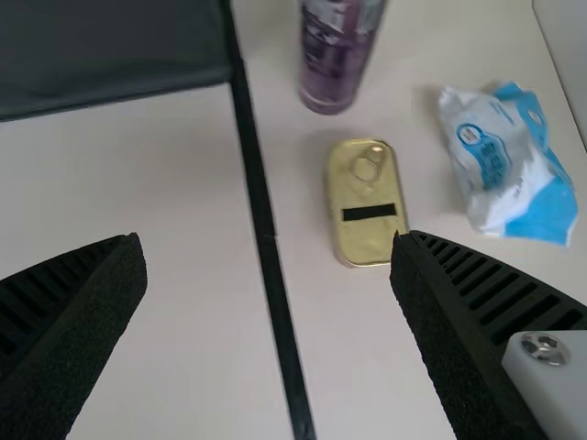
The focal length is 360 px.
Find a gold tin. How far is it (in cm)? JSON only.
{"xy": [363, 192], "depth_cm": 28.3}
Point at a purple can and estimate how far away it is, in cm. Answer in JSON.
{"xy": [339, 27], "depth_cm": 22.5}
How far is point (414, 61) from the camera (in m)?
0.356
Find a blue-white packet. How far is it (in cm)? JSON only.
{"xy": [516, 187], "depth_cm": 26.6}
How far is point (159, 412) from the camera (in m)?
0.293
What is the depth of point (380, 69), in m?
0.354
